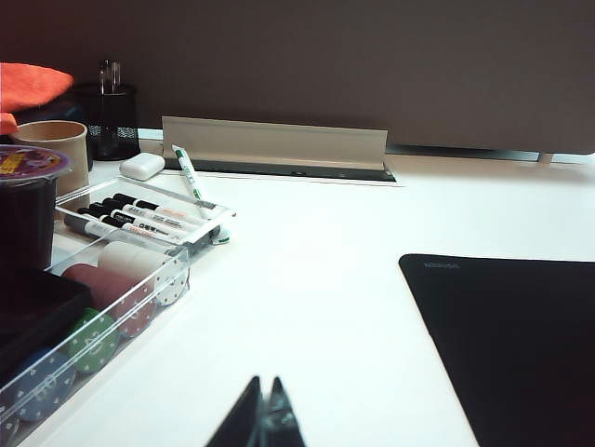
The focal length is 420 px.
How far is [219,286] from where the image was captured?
15.09 inches

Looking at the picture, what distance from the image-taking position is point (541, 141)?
76.4 cm

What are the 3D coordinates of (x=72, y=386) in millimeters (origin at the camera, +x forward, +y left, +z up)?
(270, 148, -103)

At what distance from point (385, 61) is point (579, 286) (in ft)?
1.437

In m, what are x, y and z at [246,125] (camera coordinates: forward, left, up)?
(0.678, 0.094, 0.160)

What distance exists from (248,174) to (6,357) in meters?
0.437

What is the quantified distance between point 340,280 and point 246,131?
1.208ft

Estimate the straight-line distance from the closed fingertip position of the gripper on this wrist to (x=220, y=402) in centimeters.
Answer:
20.0

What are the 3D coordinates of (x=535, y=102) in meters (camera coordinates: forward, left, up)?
(0.726, -0.394, 0.208)

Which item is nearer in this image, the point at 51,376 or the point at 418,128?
the point at 51,376

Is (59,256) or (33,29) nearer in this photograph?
(59,256)

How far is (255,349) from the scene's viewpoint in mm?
317

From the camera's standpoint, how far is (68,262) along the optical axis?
1.239 feet

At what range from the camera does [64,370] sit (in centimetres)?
25.8

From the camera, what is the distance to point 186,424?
0.259 meters

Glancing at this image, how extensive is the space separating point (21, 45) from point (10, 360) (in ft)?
1.956

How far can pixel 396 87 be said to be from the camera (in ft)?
2.300

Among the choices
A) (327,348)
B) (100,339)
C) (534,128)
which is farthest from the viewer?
(534,128)

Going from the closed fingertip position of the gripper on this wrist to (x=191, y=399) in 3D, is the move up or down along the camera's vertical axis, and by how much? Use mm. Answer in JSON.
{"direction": "down", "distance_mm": 75}

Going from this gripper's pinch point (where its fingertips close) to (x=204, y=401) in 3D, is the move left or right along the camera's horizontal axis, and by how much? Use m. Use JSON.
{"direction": "left", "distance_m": 0.056}

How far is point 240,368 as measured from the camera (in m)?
0.300

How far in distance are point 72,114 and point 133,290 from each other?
1.168ft

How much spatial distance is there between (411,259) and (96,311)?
0.297 m

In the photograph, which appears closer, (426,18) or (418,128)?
(426,18)

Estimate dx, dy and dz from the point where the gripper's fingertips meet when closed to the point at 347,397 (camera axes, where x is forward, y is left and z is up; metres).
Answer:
(0.189, -0.037, -0.078)

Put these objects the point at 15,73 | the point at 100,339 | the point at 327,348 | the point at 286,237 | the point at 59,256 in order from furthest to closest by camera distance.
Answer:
the point at 15,73, the point at 286,237, the point at 59,256, the point at 327,348, the point at 100,339

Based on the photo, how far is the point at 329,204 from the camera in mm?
557
